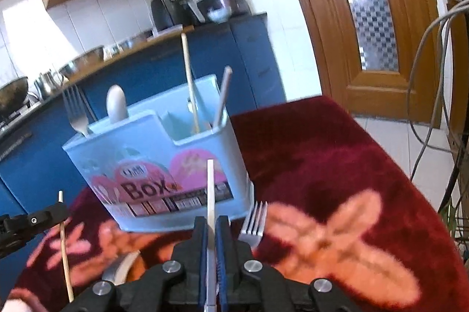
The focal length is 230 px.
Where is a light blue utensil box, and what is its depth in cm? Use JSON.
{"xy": [143, 164], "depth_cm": 21.5}
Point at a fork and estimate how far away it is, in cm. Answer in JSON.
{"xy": [252, 229], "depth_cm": 22.1}
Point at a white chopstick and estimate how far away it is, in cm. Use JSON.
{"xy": [190, 86], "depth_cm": 22.6}
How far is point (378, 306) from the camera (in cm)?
10.1
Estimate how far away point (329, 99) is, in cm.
40.8
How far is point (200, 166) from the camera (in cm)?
21.3
